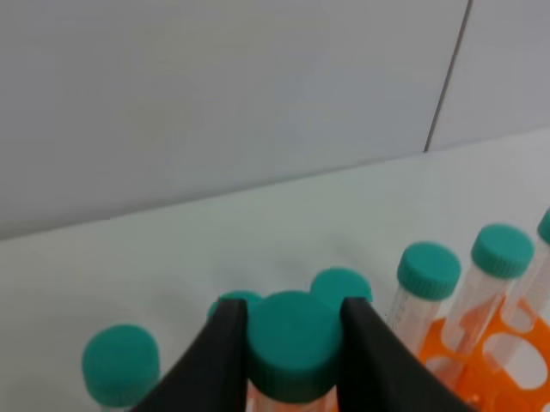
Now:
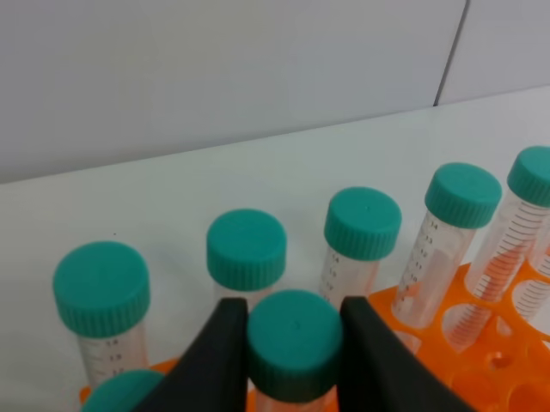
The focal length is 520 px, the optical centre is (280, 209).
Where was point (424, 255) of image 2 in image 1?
[399, 319]
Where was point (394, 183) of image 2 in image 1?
[386, 227]
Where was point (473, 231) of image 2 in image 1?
[438, 301]
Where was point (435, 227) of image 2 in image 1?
[405, 297]
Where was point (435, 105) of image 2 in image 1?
[425, 150]
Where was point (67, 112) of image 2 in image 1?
[84, 168]
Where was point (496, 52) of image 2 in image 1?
[483, 99]
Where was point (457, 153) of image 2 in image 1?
[446, 196]
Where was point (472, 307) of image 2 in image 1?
[446, 360]
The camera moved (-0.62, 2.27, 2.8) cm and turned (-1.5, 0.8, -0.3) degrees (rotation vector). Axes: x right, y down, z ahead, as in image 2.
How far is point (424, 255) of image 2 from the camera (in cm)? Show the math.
Match in image 1: (399, 319)
Lens distortion: small
Corrected for the turn = (399, 319) rotated by (1.5, -0.8, 0.3) degrees = (390, 305)
Disparity in y = 305 - 255 = 50 px
Pixels from centre = 305 - 209 = 96 px
Depth = (focal length * move down - pixels from centre * move ahead) / disparity = (520 * 2.27 - 96 * 2.8) / 50 = (1180.4 - 268.8) / 50 = 911.6 / 50 = 18.2 cm
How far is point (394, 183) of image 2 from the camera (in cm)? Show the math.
Match in image 1: (386, 227)
Lens distortion: small
Corrected for the turn = (386, 227) rotated by (1.5, -0.8, 0.3) degrees = (378, 214)
Disparity in y = 214 - 183 = 31 px
Pixels from centre = 214 - 209 = 5 px
Depth = (focal length * move down - pixels from centre * move ahead) / disparity = (520 * 2.27 - 5 * 2.8) / 31 = (1180.4 - 14) / 31 = 1166.4 / 31 = 37.6 cm
